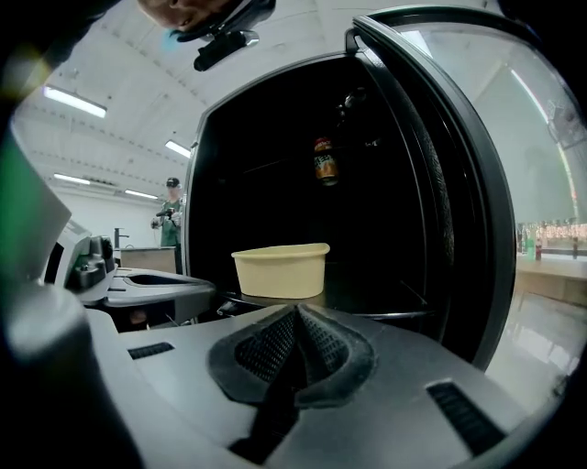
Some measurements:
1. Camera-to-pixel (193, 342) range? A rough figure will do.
45 mm.
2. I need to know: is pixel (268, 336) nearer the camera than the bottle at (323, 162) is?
Yep.
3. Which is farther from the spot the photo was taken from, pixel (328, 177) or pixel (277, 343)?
Pixel (328, 177).
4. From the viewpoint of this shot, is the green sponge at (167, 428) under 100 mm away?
Not in the image.
